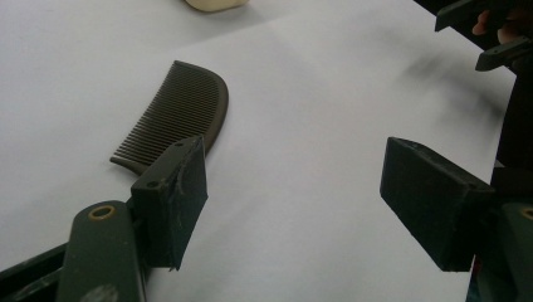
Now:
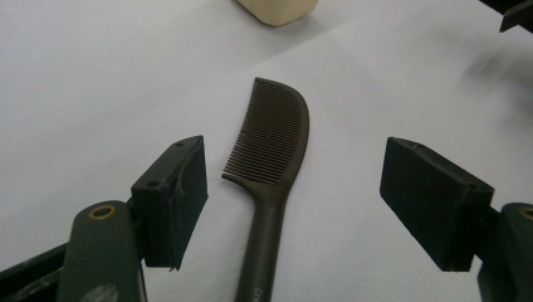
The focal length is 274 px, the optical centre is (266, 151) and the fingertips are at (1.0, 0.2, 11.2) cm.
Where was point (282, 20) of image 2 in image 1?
[213, 6]
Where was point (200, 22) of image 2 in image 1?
[120, 1]
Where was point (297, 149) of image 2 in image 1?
[207, 133]
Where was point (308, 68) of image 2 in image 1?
[238, 56]
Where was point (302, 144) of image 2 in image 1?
[213, 128]
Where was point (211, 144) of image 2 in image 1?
[109, 126]
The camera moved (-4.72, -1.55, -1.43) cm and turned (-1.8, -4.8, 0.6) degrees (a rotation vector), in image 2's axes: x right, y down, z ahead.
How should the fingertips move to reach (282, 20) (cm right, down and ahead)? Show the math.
Same point in image 1: (213, 6)
Lens distortion: small
Corrected for the turn = (213, 6) rotated by (1.8, 4.8, -0.6) degrees = (234, -3)
Parallax in x = 234 - 282 = -48 px
Pixels from centre = 234 - 266 = -32 px
Depth = (focal length * move right - pixels from centre * move ahead) / parallax = (274 * (-4.72) - (-32) * (-1.43)) / (-48) = (-1293.28 - 45.76) / (-48) = -1339.04 / (-48) = 27.9 cm
Right of the camera = (x - centre x) * depth / focal length = (282 - 266) * 27.9 / 274 = 1.6 cm
Down from the camera = (y - centre y) * depth / focal length = (20 - 151) * 27.9 / 274 = -13.3 cm
Offset = (right, down, depth) - fingertips = (1.6, -13.3, 27.9) - (1.0, 0.2, 11.2) = (0.6, -13.5, 16.7) cm
Between the fingers? no
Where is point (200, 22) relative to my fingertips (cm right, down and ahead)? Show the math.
Same point in image 1: (120, 1)
Lens distortion: small
Corrected for the turn = (120, 1) rotated by (1.8, 4.8, -0.6) degrees = (145, -3)
Parallax in x = 145 - 200 = -55 px
Pixels from centre = 145 - 266 = -121 px
Depth = (focal length * move right - pixels from centre * move ahead) / parallax = (274 * (-4.72) - (-121) * (-1.43)) / (-55) = (-1293.28 - 173.03) / (-55) = -1466.31 / (-55) = 26.7 cm
Right of the camera: about -6.5 cm
Down from the camera: about -12.7 cm
Offset = (right, down, depth) - fingertips = (-6.5, -12.7, 26.7) - (1.0, 0.2, 11.2) = (-7.5, -12.9, 15.5) cm
Between the fingers? no
